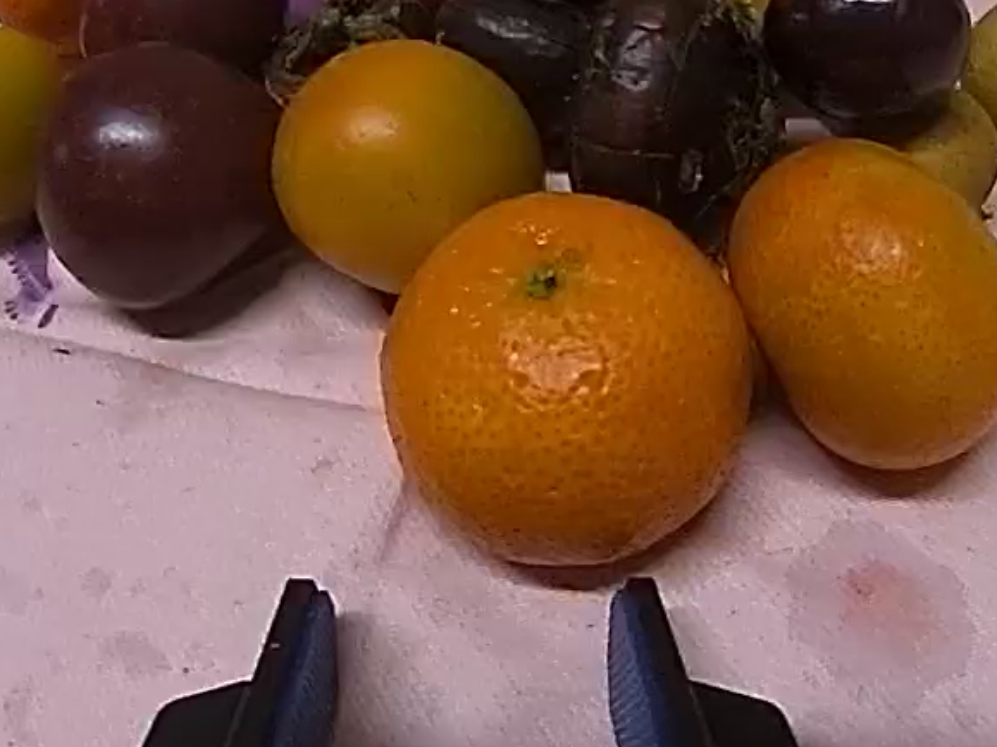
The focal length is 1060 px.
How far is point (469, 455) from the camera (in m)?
0.119
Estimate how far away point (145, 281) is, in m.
0.154
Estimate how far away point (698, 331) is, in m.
0.115
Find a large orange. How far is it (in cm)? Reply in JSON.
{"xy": [562, 364], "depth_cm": 11.5}
